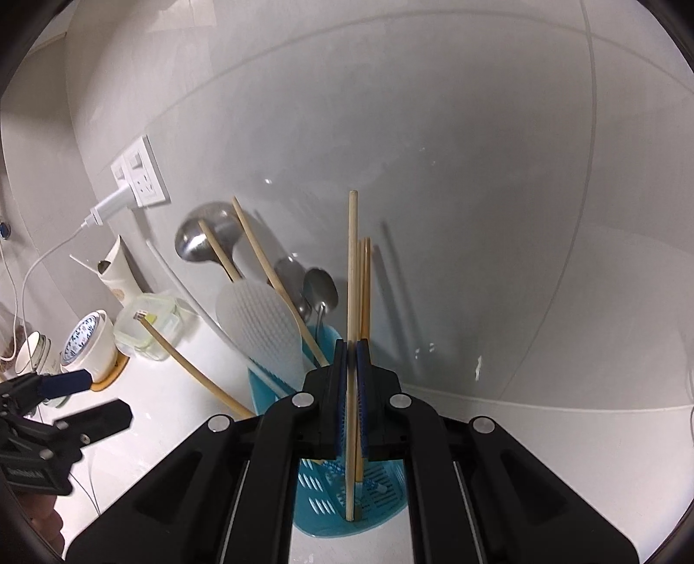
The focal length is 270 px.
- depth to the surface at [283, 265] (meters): 0.226
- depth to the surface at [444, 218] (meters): 0.152
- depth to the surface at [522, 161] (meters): 0.109
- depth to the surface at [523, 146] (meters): 0.104
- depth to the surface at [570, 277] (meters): 0.135
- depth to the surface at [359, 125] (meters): 0.134
